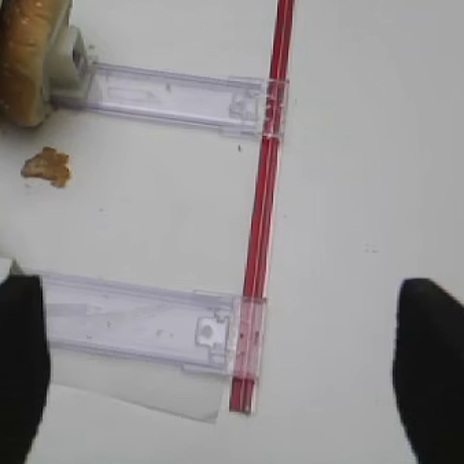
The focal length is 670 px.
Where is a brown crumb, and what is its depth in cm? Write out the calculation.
Location: (48, 165)
Endpoints: (28, 160), (70, 172)
Size in the image = √((70 - 28)² + (172 - 160)²) = 44 px
Real size ≈ 2.4 cm
Depth = focal length · real size / size in the image = 670 · 2.4 / 44 = 36.5 cm
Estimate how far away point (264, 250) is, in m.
0.348
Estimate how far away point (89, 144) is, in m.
0.374
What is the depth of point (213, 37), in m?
0.417
